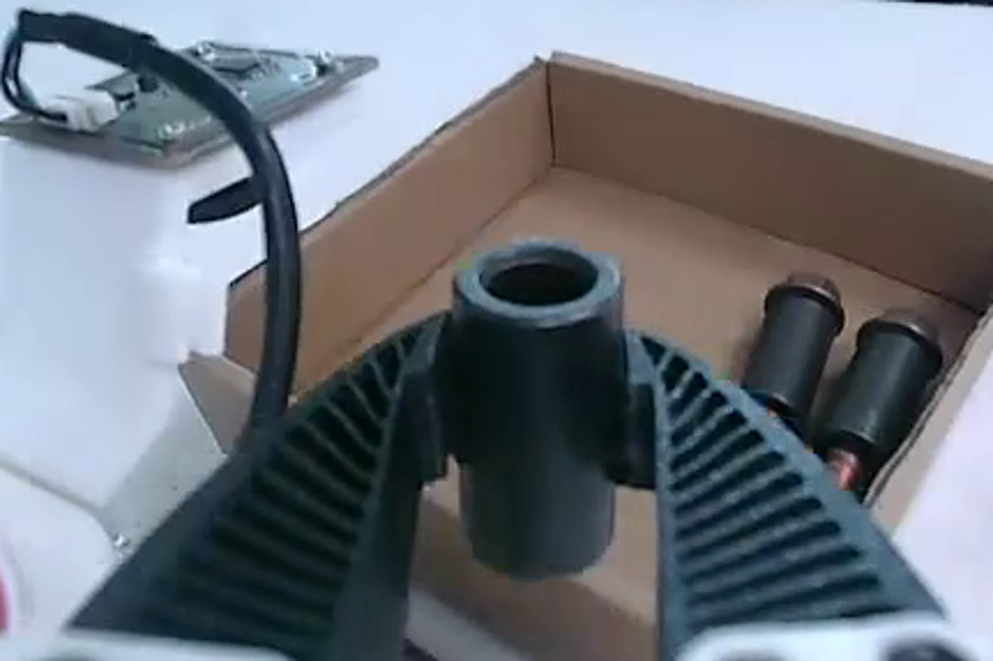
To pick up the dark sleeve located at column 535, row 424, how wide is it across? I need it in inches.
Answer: 0.9 inches
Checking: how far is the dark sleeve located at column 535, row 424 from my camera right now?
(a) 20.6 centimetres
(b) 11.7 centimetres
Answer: b
